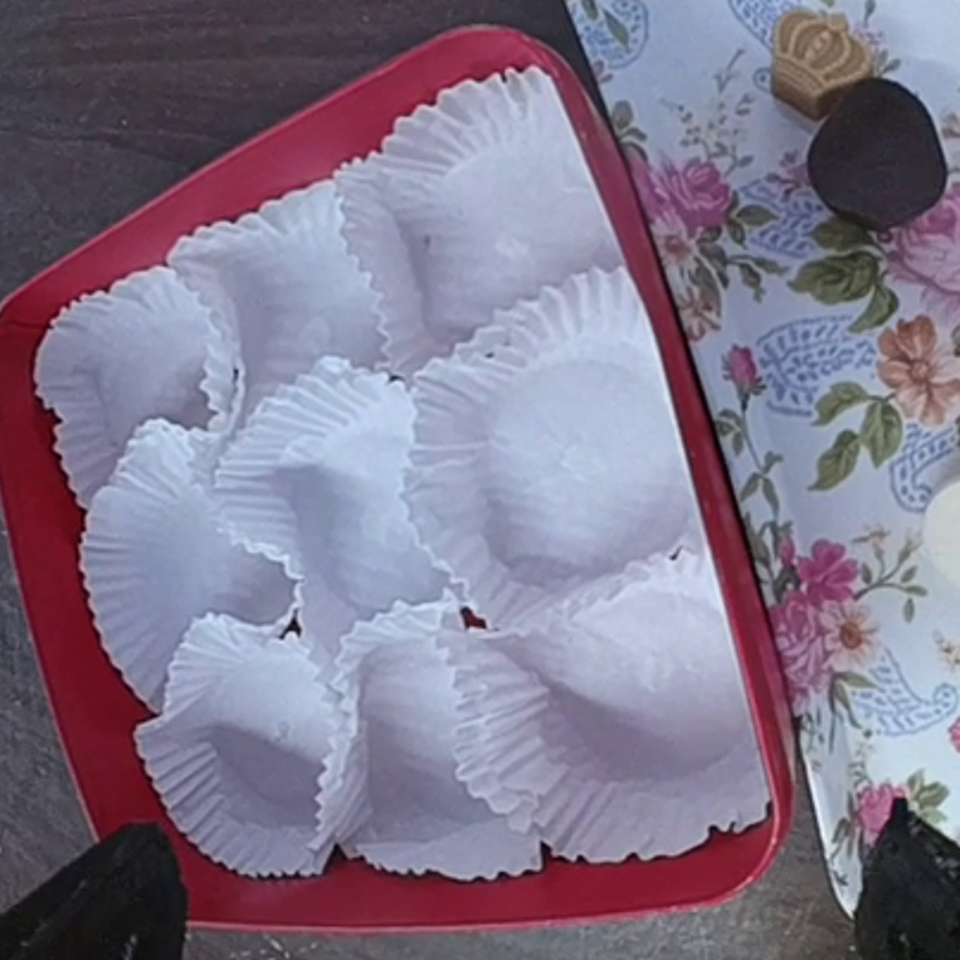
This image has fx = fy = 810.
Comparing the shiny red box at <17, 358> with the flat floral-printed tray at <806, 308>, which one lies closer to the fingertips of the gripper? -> flat floral-printed tray
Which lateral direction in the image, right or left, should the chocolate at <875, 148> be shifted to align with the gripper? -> left
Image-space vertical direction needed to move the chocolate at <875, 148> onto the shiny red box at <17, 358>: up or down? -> down
